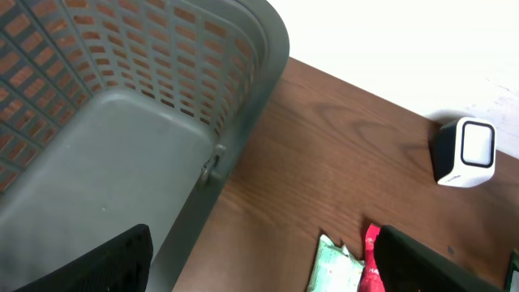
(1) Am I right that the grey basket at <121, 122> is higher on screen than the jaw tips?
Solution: yes
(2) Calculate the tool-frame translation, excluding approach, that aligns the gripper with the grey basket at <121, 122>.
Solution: 242 millimetres left and 89 millimetres down
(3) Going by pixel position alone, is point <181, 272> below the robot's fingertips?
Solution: yes
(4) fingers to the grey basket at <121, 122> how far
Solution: 438 millimetres
